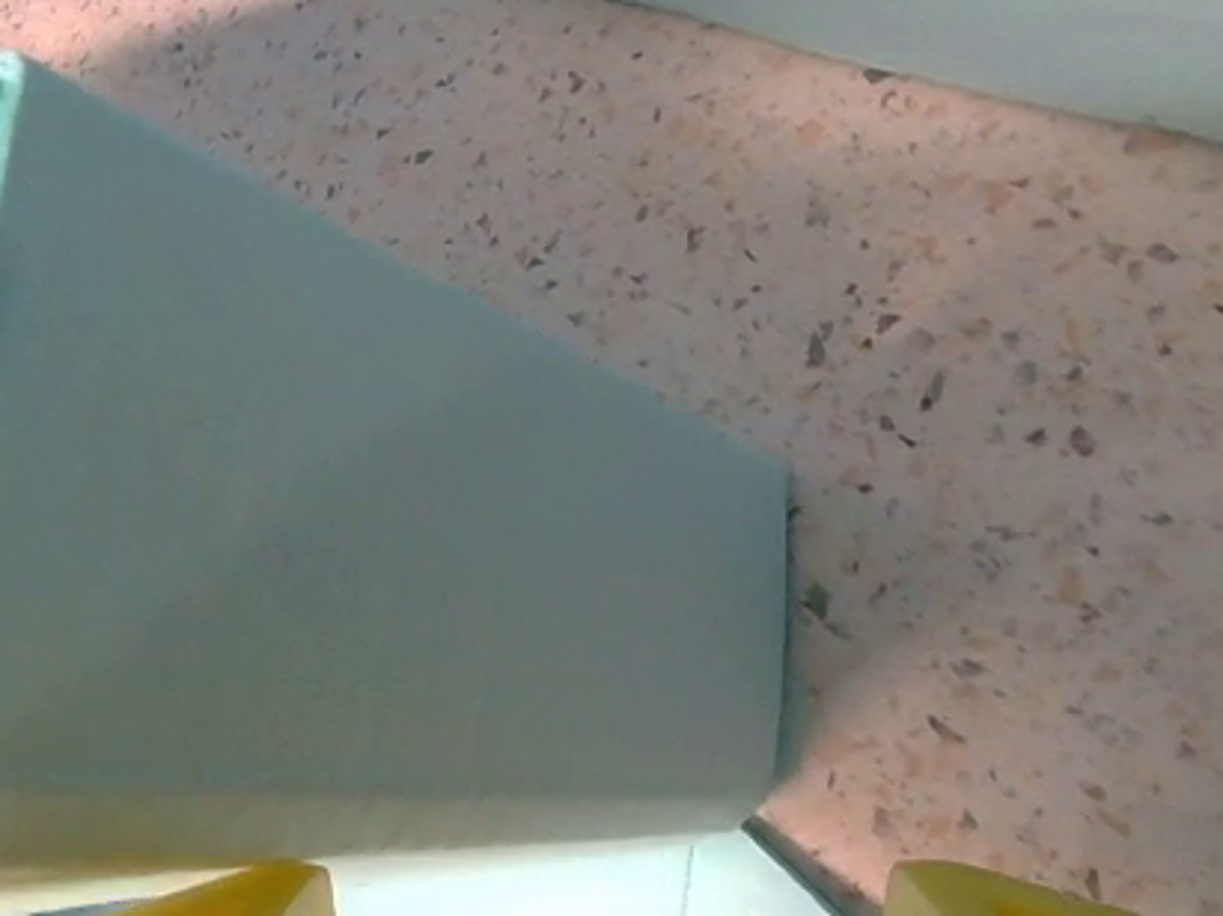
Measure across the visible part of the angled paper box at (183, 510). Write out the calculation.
True size ≈ 4.8 cm
Edges: (136, 121), (226, 865)
Size in the image = sqrt((226 - 136)^2 + (865 - 121)^2) = 749 px
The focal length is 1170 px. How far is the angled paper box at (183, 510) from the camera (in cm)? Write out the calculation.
Depth = focal length * true size / size in the image = 1170 * 4.8 / 749 = 7.5 cm
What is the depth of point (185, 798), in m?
0.07
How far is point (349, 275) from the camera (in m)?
0.08
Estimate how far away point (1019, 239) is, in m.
0.13
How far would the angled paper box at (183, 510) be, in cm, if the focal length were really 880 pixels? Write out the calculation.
Depth = focal length * true size / size in the image = 880 * 4.8 / 749 = 5.6 cm
